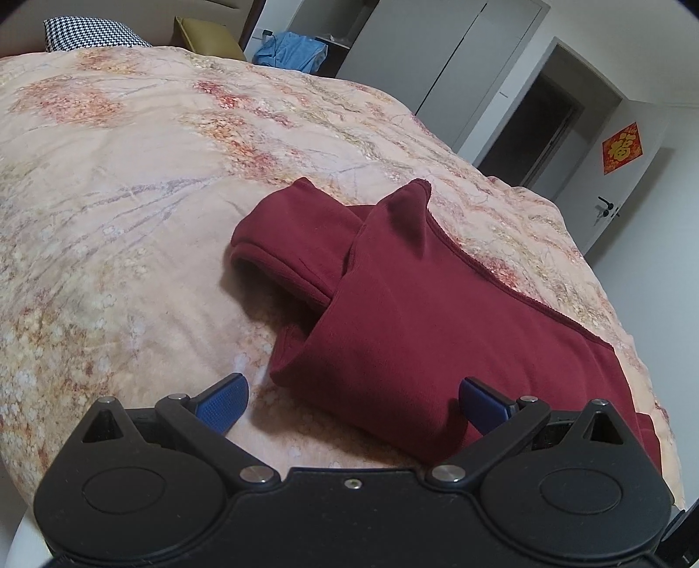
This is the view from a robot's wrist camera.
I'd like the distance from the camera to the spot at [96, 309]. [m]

Its depth is about 0.124 m.

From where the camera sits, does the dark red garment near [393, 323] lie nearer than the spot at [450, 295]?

Yes.

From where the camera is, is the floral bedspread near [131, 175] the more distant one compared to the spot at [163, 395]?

Yes.

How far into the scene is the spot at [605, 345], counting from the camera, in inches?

The spot at [605, 345] sits about 13.8 in away.

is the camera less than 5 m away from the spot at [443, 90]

Yes.

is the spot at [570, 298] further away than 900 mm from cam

No.

